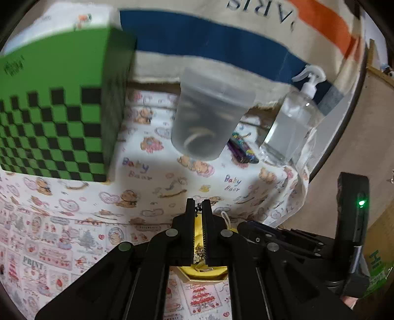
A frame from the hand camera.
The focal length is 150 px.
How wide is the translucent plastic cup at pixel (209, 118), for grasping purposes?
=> 3.1 in
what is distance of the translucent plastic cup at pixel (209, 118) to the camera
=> 6.3 in
